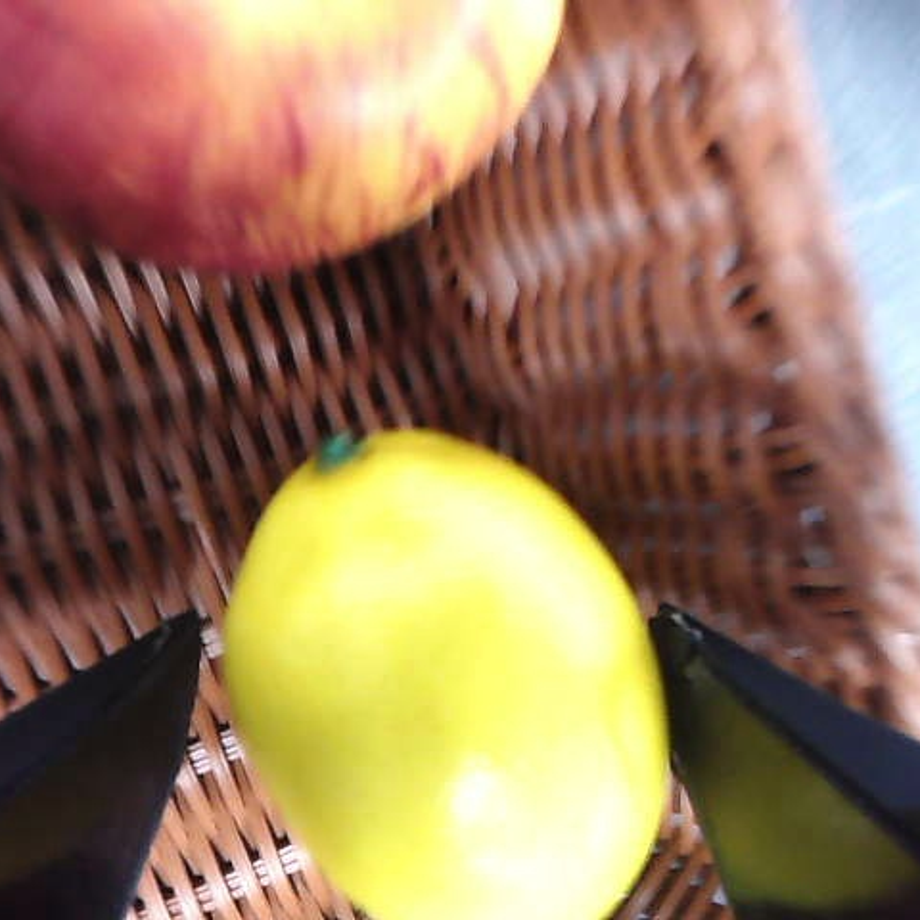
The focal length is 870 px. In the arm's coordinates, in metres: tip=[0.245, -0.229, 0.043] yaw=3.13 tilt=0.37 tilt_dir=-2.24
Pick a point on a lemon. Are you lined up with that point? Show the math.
Lemon: at (443, 679)
Spot straight below the gripper: (427, 637)
Offset right in the image ≈ -0.004 m
Offset up in the image ≈ 0.003 m
Image right, in the arm's axes = (cos(yaw), sin(yaw)) = (cos(3.13), sin(3.13)) = (-1.000, 0.012)
Image up, in the arm's axes = (-sin(yaw), cos(yaw)) = (-0.012, -1.000)
Move = offset right × image right + offset up × image up = -0.004 × (-1.000, 0.012) + 0.003 × (-0.012, -1.000) = (0.004, -0.003) m
Goal = tip + move = (0.245, -0.229) + (0.004, -0.003) = (0.249, -0.232) m
Distance to move = √(0.004² + (-0.003)²) = 0.005 m
Lined up (within 0.02 m)? 0.005 < 0.02, so yes
